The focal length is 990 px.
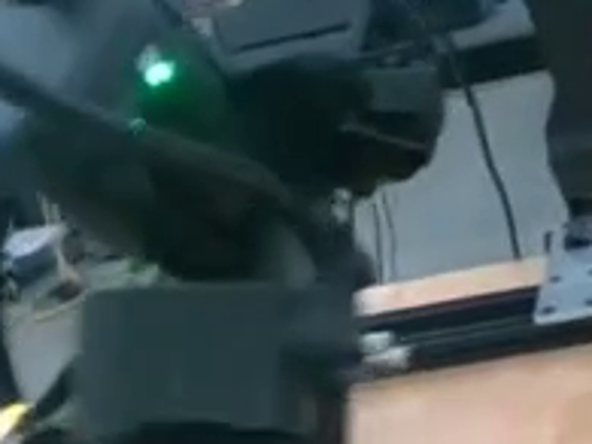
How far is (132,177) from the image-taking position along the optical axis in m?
0.260

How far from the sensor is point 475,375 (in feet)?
2.122

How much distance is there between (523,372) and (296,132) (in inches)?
14.16

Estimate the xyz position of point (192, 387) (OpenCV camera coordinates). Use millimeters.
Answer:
(-21, 36, 219)

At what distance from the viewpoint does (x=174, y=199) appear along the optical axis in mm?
267

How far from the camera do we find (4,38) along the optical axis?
10.30 inches

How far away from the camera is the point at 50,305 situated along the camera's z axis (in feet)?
13.372

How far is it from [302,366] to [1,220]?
104 millimetres

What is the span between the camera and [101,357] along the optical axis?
0.225m

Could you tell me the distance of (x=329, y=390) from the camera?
233 millimetres

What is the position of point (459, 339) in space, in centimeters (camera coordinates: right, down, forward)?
(11.2, 8.0, 66.7)

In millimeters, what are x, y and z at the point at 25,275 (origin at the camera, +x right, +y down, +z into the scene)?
(-992, 215, 4065)

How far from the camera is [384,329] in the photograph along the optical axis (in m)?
0.732

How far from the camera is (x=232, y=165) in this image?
0.881 ft
